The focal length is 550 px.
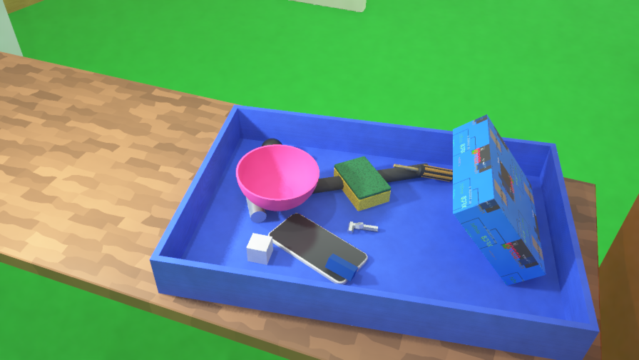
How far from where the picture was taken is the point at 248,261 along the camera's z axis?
2.839 feet

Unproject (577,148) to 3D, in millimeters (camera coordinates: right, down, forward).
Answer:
(1071, -132, 2298)

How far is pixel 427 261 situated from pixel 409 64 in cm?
207.3

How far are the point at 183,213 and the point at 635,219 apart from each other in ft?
2.62

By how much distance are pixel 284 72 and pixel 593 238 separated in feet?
6.55

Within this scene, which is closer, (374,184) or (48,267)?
(48,267)

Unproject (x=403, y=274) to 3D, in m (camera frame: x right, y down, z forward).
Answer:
(0.129, 0.146, 0.852)

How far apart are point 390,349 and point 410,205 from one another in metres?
0.29

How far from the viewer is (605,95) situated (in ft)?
8.59

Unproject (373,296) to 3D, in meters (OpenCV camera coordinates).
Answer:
(0.071, 0.154, 0.733)

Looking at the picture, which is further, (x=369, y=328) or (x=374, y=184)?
(x=374, y=184)

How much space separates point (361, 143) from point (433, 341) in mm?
424

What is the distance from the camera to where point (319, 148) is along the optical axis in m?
1.09

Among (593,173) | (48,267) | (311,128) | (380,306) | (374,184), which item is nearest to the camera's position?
(380,306)

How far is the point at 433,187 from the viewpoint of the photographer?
1008 millimetres

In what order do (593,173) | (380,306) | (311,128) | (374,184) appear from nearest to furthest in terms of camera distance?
(380,306), (374,184), (311,128), (593,173)

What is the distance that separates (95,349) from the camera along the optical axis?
1.54 metres

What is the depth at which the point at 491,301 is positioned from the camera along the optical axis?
2.684ft

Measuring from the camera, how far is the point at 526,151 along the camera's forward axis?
100.6 cm

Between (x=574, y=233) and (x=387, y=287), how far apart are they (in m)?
0.29

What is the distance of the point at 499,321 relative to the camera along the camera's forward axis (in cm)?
71.9

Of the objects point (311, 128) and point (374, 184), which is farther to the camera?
point (311, 128)

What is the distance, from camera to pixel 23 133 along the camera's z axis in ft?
3.64
